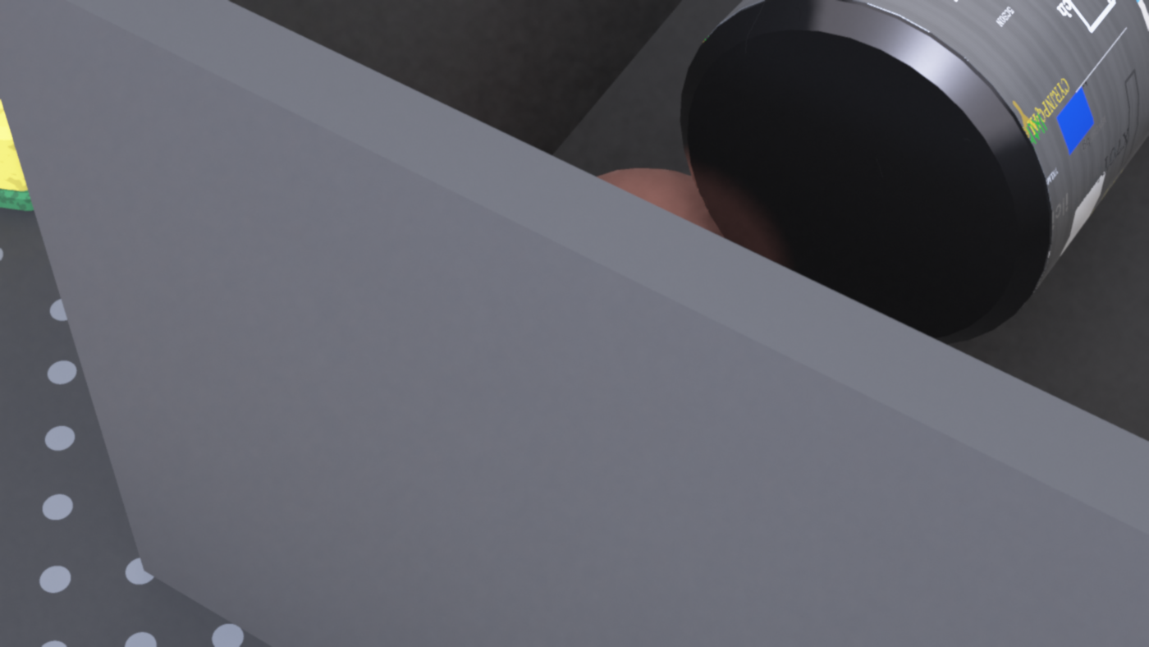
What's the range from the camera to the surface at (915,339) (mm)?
251 millimetres

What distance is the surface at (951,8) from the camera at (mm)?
356 millimetres

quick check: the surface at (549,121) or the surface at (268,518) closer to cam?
The surface at (268,518)

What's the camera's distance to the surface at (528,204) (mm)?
263 millimetres

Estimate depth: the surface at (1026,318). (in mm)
462 millimetres

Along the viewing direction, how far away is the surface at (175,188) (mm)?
304 millimetres

